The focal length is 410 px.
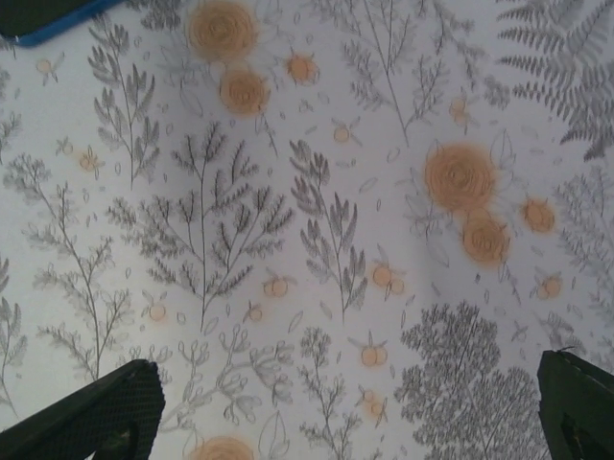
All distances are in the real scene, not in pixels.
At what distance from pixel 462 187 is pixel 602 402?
0.638 ft

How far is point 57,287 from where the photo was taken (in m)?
0.24

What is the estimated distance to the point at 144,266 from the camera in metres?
0.24

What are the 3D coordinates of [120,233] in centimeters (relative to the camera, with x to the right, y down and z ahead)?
(-10.6, 0.2, 24.4)

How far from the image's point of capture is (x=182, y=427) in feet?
0.76

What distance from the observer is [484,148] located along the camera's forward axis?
250 mm

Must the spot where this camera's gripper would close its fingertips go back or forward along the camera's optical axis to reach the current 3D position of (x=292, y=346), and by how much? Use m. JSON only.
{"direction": "forward", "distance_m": 0.143}

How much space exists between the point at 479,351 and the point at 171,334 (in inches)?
7.05

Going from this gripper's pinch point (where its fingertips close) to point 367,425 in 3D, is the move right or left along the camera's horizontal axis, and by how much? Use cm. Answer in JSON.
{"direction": "right", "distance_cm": 2.4}

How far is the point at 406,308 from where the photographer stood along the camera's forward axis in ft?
0.79

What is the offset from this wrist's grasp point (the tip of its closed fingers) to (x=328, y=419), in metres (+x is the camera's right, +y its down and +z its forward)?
(0.002, 0.073, 0.138)

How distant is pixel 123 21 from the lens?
0.848 feet

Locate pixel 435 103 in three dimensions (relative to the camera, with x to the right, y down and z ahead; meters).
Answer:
(0.081, -0.079, 0.253)

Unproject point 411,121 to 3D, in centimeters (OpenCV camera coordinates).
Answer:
(6.5, -6.8, 25.2)

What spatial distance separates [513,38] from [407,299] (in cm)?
18.5

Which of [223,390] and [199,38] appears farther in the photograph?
[199,38]

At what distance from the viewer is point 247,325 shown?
0.24m

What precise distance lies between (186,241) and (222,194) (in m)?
0.03

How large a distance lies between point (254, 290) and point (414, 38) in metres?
0.19

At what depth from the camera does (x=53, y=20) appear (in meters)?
0.25

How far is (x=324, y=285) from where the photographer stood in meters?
0.24

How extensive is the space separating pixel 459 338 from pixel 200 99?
211 mm

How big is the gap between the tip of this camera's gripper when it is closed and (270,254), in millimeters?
153

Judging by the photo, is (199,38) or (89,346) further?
(199,38)
